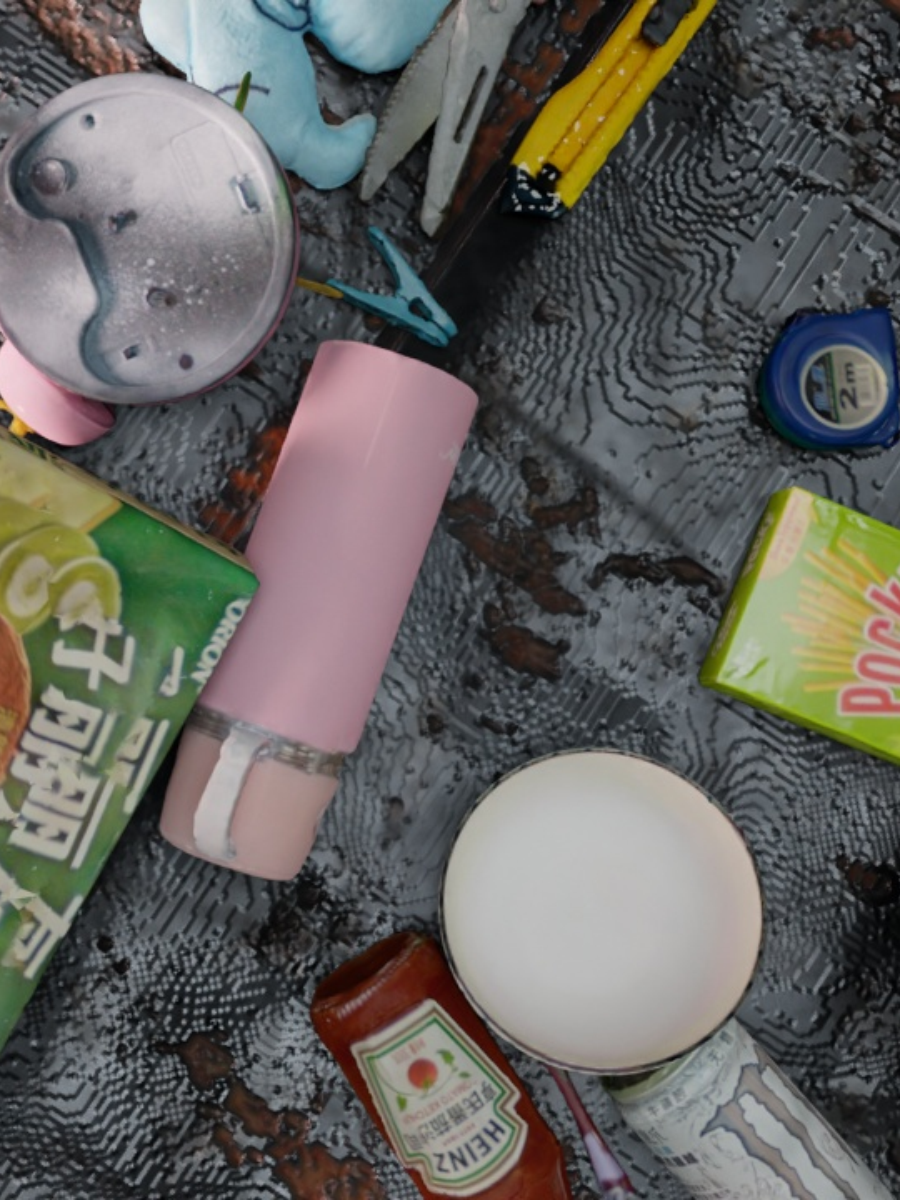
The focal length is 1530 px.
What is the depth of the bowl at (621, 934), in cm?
57.5
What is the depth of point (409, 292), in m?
0.606
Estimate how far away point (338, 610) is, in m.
0.536
